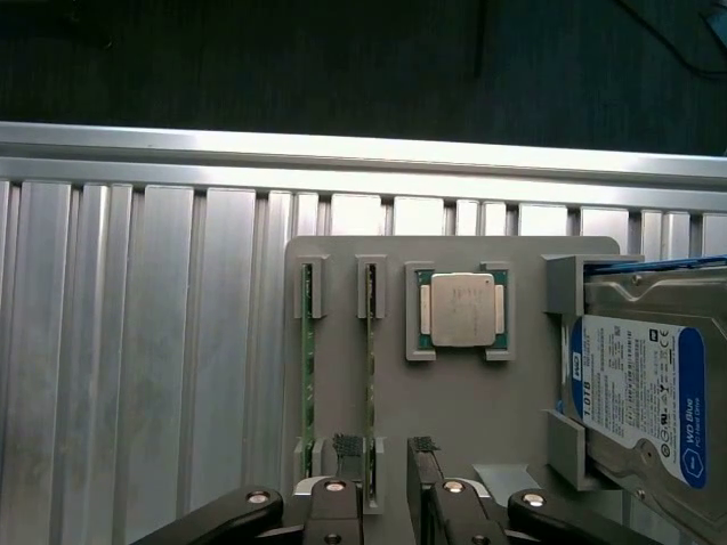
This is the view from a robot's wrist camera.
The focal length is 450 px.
The processor at 461,309 is how far from the camera? A rough figure will do. Spell it out.
twenty-six centimetres
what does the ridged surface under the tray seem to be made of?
metal, probably aluminium
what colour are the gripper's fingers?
mostly black
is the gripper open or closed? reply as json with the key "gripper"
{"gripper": "open"}
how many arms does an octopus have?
eight
